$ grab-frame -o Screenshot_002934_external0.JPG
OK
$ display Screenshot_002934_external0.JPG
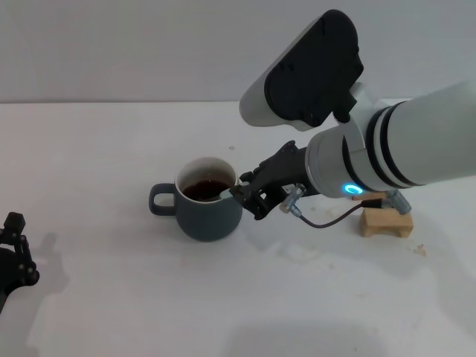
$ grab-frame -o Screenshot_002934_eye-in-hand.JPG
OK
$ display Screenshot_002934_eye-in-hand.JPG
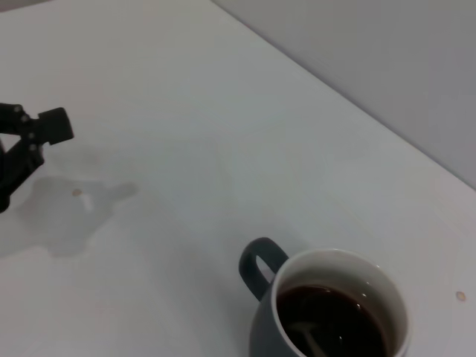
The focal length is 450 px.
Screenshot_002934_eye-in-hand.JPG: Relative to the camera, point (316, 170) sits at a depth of 44.0 centimetres.
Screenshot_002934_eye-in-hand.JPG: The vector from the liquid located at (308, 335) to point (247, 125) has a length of 24.7 centimetres.
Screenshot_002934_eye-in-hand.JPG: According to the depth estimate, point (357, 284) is 28.0 centimetres from the camera.
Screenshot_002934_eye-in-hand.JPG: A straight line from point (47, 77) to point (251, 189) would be 26.2 centimetres long.
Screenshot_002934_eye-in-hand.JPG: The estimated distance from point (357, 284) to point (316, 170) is 17.6 centimetres.
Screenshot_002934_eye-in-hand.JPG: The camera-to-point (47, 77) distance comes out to 49.3 centimetres.
